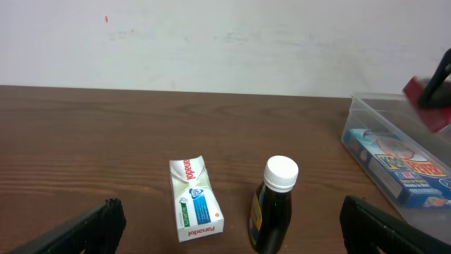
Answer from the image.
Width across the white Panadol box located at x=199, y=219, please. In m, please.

~0.047 m

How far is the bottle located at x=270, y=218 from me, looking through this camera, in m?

~0.221 m

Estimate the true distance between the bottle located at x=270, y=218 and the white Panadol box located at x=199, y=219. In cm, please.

~7.7 cm

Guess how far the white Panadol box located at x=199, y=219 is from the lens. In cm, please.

~24.7 cm

